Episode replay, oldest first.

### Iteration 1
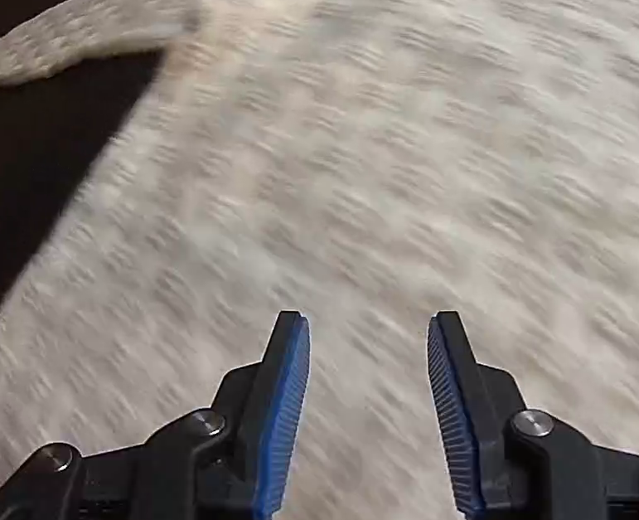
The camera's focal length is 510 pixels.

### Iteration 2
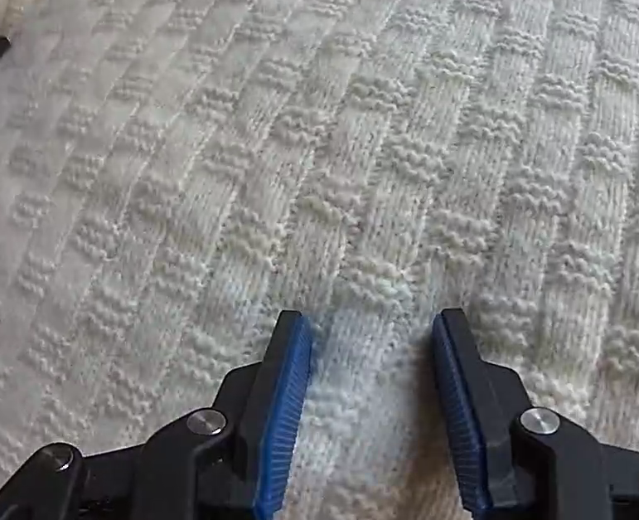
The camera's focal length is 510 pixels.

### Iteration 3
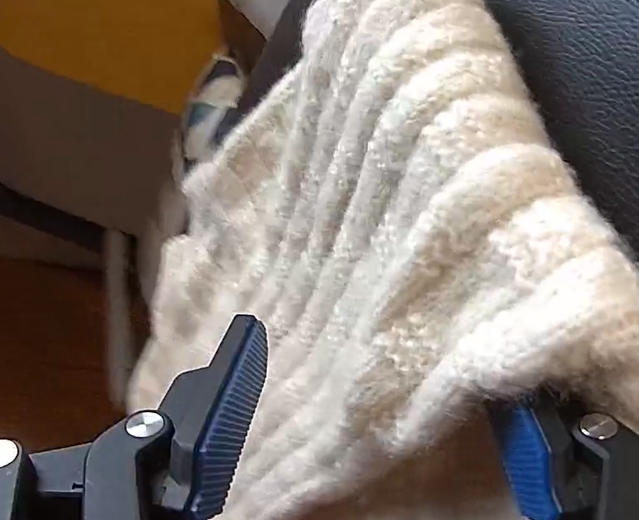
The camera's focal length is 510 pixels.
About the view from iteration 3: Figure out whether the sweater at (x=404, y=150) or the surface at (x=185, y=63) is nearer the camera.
the sweater at (x=404, y=150)

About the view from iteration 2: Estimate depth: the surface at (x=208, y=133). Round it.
15 cm

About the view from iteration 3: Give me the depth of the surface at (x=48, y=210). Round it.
114 cm

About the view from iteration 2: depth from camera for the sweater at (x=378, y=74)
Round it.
15 cm

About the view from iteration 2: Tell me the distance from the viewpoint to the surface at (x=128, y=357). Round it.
13 cm

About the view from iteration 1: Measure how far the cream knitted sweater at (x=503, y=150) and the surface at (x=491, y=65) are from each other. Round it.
5 cm

